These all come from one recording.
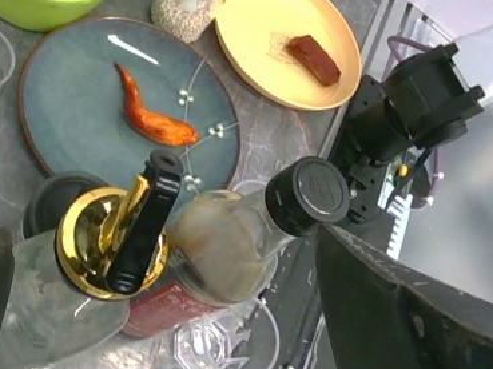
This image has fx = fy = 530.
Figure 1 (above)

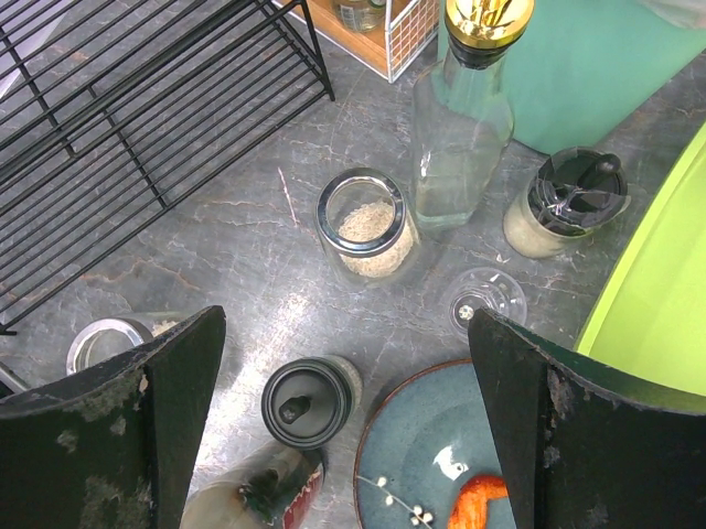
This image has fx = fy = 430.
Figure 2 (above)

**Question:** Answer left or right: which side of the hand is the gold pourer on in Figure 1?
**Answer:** Left.

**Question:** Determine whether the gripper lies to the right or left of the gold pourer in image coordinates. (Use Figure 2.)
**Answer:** Left.

